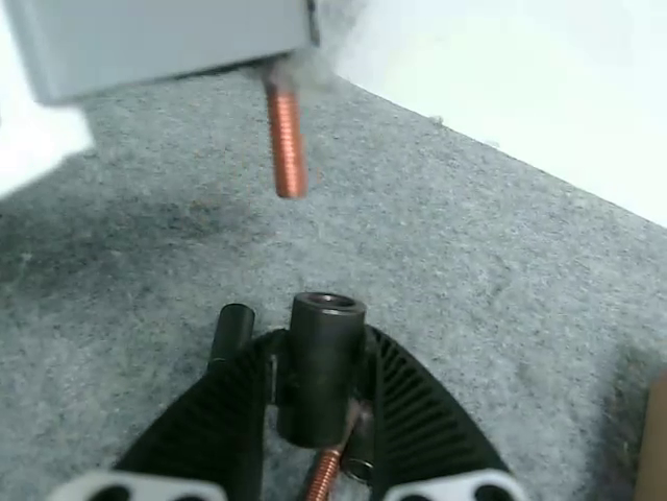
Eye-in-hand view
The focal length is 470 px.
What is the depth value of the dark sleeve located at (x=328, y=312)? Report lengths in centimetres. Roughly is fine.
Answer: Around 12 cm
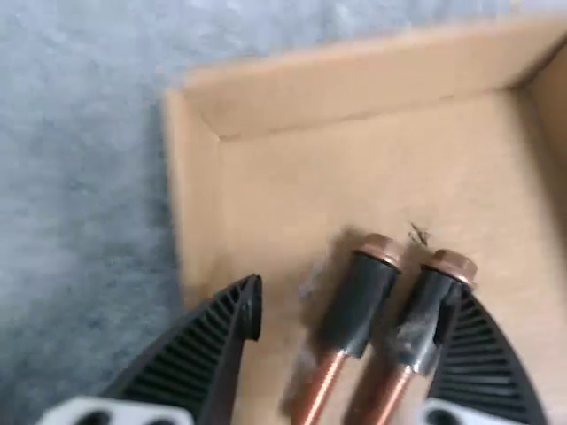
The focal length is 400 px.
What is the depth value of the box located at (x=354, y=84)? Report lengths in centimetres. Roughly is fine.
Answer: Around 16 cm
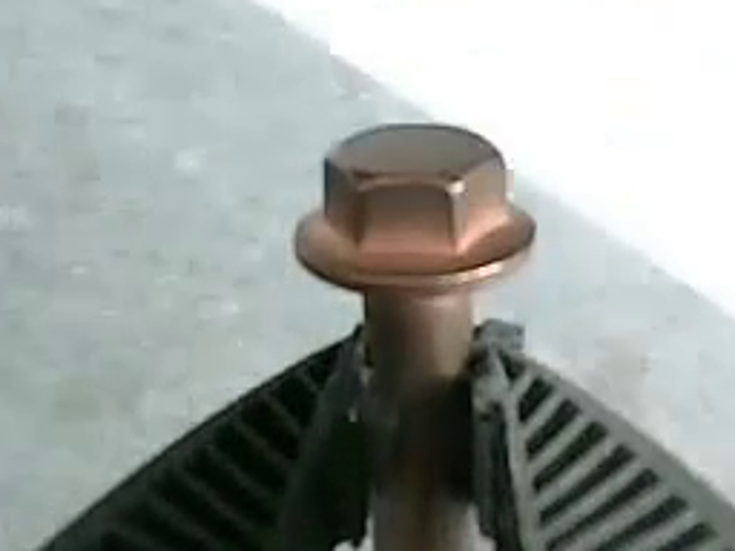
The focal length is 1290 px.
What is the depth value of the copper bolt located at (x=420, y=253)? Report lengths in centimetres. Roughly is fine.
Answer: Around 12 cm
